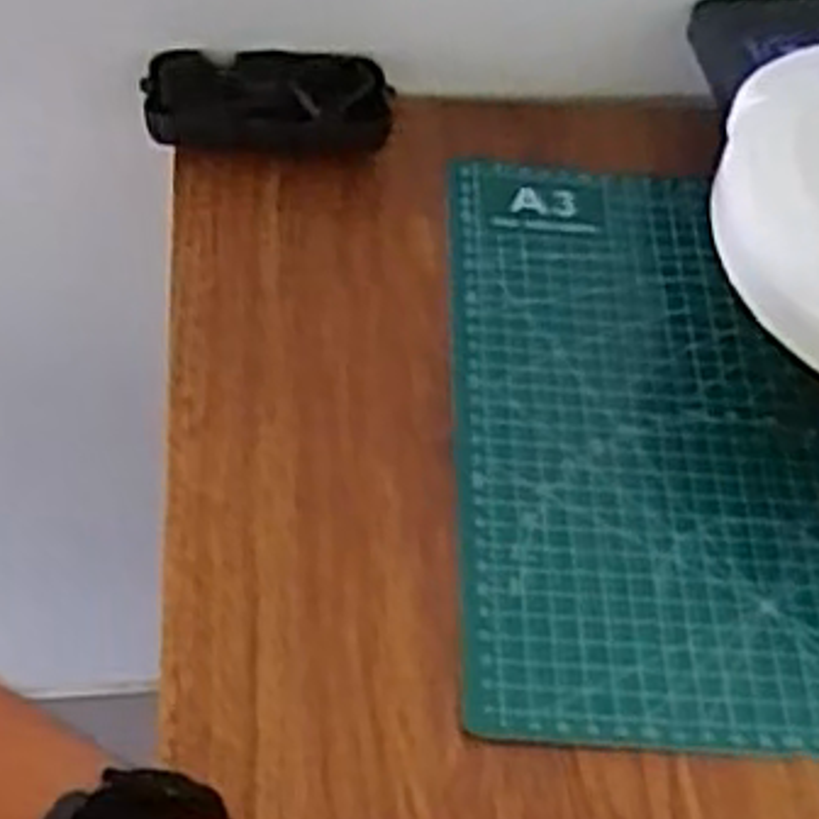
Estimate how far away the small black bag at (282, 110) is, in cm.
66.6
